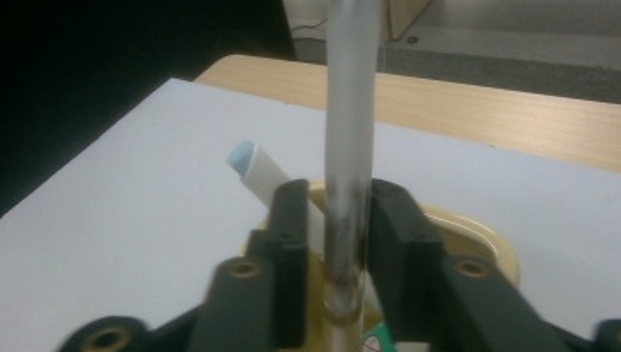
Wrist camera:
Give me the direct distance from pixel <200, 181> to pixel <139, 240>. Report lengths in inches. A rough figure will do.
3
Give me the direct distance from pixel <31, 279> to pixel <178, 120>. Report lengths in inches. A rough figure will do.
8
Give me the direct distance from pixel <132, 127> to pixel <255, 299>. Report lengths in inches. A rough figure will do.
17
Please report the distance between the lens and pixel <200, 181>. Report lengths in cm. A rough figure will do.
33
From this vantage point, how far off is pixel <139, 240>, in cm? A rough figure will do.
30
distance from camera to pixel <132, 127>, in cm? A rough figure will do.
43
